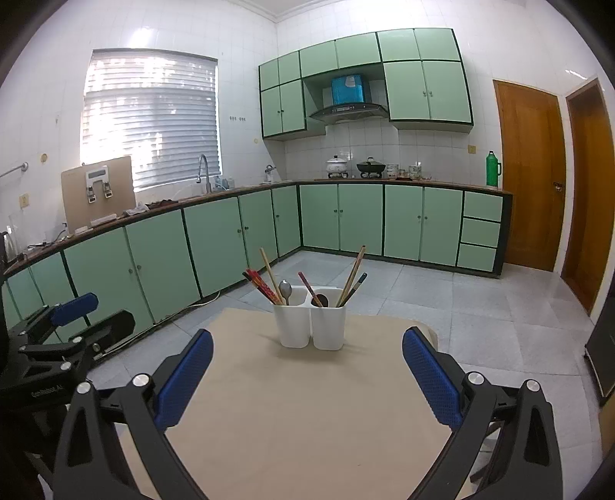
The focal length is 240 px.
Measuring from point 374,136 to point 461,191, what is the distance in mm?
1217

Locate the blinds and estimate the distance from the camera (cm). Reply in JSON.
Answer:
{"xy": [152, 119], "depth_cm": 142.9}

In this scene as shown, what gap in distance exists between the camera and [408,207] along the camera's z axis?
1930mm

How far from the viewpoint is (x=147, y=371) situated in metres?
0.98

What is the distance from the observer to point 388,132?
7.303ft

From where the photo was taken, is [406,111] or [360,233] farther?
[360,233]

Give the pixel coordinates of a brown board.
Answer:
(98,194)

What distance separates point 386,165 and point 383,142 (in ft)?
1.29

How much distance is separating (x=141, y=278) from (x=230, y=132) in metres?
1.81

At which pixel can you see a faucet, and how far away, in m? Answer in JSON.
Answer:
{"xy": [208, 182], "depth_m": 1.932}

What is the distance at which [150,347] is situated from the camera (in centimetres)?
116.5

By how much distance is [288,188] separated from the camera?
2353mm

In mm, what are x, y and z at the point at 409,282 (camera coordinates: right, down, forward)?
(827, 165, 1805)

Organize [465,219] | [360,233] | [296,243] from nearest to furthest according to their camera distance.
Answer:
1. [465,219]
2. [360,233]
3. [296,243]

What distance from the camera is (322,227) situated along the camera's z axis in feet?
8.23

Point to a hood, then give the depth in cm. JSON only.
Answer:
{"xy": [348, 110], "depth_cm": 195.2}

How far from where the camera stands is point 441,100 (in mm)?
1457

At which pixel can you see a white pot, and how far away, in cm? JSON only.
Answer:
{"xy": [337, 166], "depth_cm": 236.4}

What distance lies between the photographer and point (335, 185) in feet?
7.35

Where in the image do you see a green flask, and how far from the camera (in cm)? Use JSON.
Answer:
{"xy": [492, 162], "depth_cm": 147.9}

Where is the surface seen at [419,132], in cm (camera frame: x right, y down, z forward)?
(119.2, -138.2, 204.6)

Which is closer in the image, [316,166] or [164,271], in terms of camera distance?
[164,271]

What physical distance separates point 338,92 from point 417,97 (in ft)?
2.91
